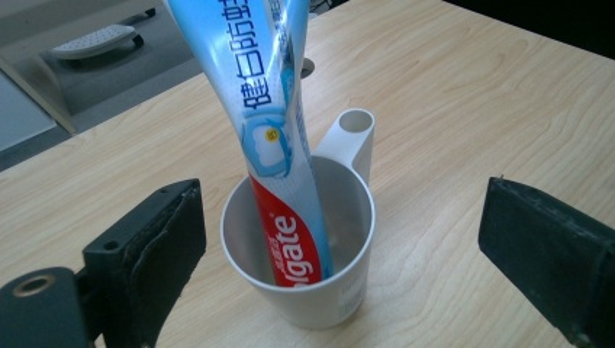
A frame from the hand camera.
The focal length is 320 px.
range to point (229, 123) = 34.6 cm
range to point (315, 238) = 15.7 cm
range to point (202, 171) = 30.8 cm
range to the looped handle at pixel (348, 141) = 17.4 cm
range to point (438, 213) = 25.0 cm
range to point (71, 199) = 30.7 cm
